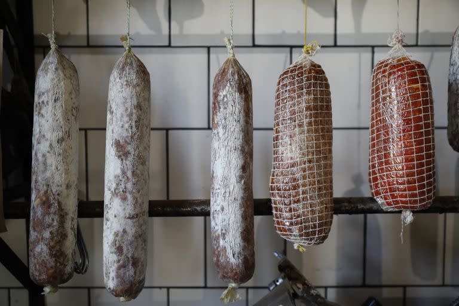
- the netted sausage casing seen at column 302, row 155 range from camera: 0.628 m
- measured depth of the hanging salami seen at column 232, row 177: 0.635 m
- depth of the cured sausage seen at column 127, row 178: 0.637 m
- the surface at column 178, row 245 / the hanging salami seen at column 232, row 177 distance: 0.369 m
- closer: the surface at column 402, row 161 or the surface at column 178, row 245: the surface at column 402, row 161
- the surface at column 285, row 166 depth value: 0.643 m
- the surface at column 124, row 84 depth (from camera): 0.641 m
- the netted sausage casing seen at column 302, row 155 to the surface at column 124, row 84 dist: 0.311 m
